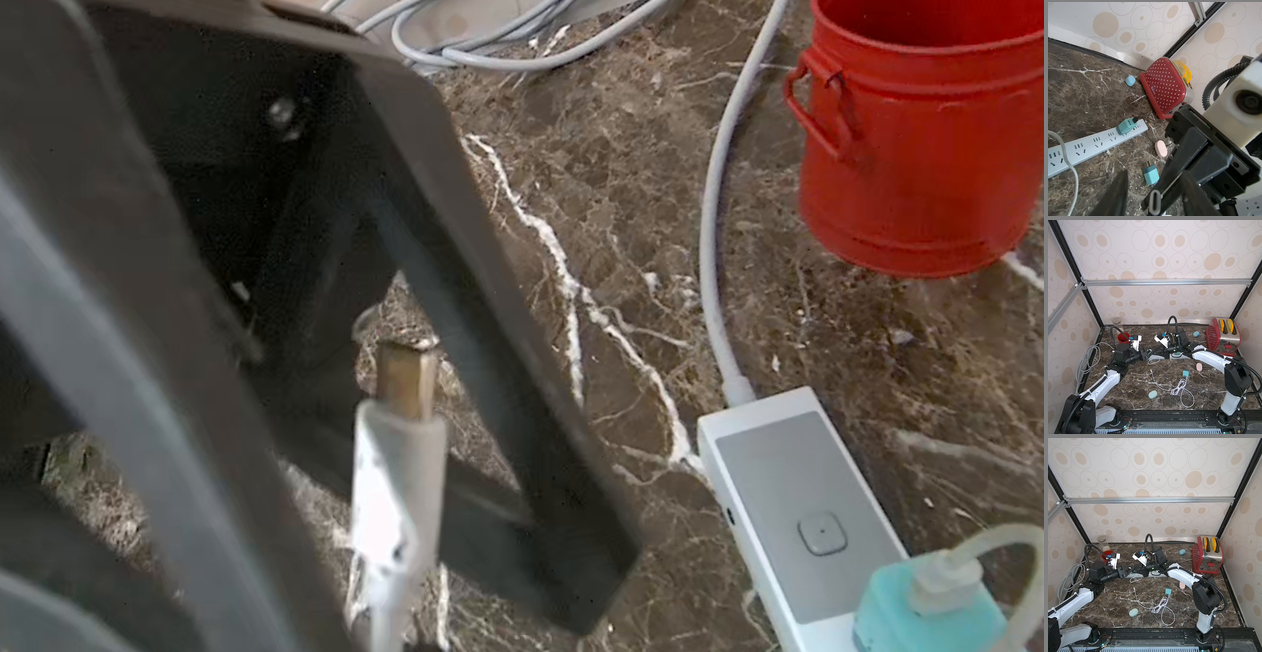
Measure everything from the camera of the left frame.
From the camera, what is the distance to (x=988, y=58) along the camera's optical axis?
0.937 ft

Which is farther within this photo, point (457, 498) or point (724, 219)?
point (724, 219)

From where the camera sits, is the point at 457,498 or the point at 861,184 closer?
the point at 457,498

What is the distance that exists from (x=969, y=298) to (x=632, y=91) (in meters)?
0.210

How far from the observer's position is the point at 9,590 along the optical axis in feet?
0.230

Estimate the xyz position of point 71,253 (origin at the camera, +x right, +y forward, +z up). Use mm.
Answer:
(-38, 59, 6)

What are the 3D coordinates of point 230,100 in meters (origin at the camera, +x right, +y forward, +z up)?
(-0.041, 0.100, 0.030)

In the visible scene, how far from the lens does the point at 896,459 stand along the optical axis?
33.1 cm

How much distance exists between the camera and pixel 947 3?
358 millimetres

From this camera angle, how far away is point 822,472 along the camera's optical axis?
0.298 m

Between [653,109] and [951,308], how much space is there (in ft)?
0.613

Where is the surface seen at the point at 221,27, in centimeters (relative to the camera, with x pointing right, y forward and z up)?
(-3.9, 9.2, 3.6)

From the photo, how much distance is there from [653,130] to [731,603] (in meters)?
0.253

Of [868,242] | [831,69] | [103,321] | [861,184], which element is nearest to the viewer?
[103,321]

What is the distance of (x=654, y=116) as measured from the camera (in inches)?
18.41

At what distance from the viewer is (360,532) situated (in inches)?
3.61

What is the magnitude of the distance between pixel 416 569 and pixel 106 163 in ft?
0.175

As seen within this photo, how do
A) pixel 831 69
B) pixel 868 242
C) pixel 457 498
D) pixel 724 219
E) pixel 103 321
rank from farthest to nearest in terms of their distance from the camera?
pixel 724 219 > pixel 868 242 > pixel 831 69 > pixel 457 498 > pixel 103 321

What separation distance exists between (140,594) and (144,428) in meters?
0.022

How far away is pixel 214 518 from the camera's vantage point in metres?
0.060

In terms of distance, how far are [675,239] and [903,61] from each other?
0.458ft

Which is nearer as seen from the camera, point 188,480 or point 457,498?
point 188,480

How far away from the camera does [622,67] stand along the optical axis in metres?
0.501
